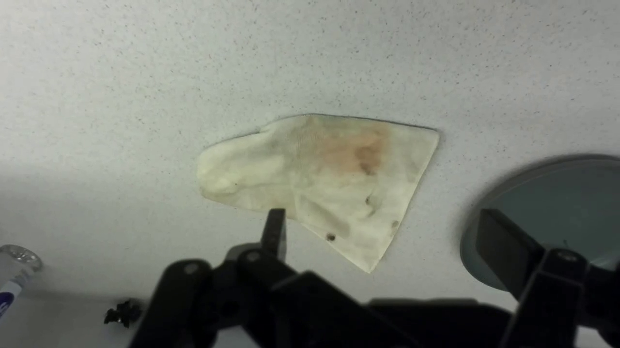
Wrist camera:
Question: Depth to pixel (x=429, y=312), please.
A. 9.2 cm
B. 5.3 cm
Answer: A. 9.2 cm

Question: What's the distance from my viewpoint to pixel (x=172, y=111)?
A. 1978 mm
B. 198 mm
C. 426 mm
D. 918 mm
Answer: C. 426 mm

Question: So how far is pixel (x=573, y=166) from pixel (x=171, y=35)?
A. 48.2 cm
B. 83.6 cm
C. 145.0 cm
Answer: A. 48.2 cm

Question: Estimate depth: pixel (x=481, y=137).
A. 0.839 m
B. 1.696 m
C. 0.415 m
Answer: C. 0.415 m

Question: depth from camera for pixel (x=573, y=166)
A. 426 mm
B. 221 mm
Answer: A. 426 mm

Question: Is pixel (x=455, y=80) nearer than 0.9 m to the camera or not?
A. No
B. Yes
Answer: B. Yes

